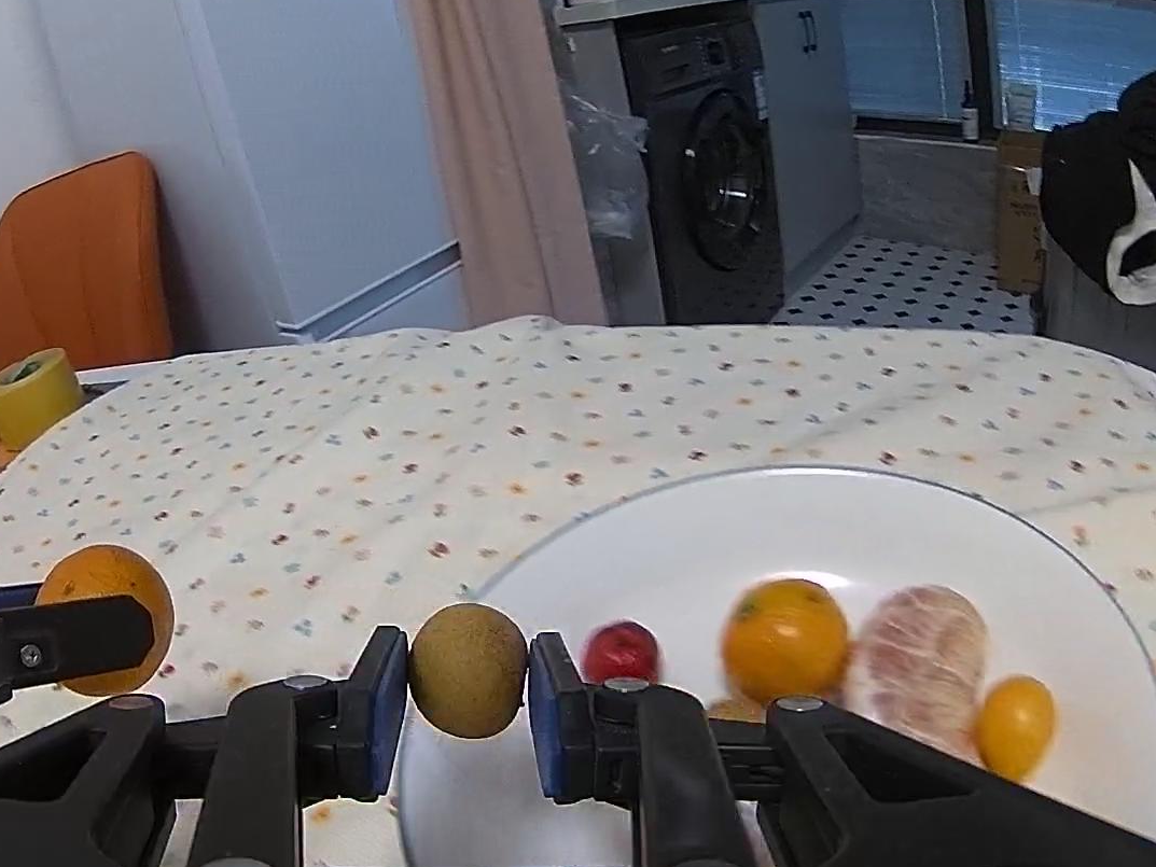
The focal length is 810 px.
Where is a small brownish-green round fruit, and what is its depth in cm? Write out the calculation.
Position in the image: (468, 669)
Endpoints: (457, 737), (475, 604)
Apparent span = √((475 − 457)² + (737 − 604)²) = 134 px
Actual span ≈ 2.3 cm
Distance = focal length × actual span / apparent span = 810 × 2.3 / 134 = 13.9 cm
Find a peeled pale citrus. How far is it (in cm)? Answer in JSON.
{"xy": [925, 661], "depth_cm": 19.6}
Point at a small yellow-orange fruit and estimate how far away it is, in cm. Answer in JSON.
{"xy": [1014, 726], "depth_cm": 16.8}
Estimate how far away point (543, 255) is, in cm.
129.6
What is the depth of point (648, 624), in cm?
25.2
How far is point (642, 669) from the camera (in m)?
0.23
